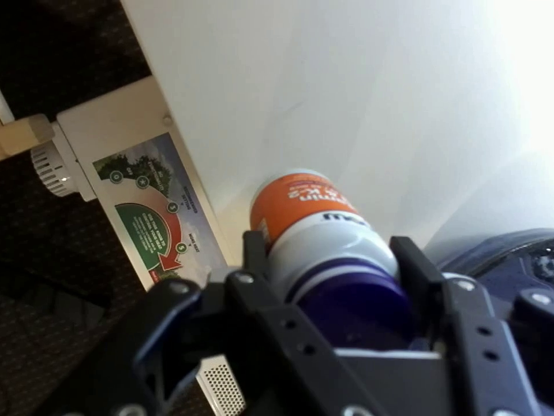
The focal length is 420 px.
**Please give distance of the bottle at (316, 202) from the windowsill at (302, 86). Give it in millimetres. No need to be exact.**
approx. 74 mm

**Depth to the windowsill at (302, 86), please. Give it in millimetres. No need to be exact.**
approx. 219 mm

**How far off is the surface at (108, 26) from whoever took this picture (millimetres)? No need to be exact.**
approx. 886 mm

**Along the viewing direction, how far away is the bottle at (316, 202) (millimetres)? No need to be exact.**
approx. 175 mm

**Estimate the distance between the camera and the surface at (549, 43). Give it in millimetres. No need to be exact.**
approx. 232 mm

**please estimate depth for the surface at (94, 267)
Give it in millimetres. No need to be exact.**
approx. 1025 mm

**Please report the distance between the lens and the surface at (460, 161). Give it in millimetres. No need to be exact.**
approx. 245 mm

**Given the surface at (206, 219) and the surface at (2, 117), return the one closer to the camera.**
the surface at (2, 117)

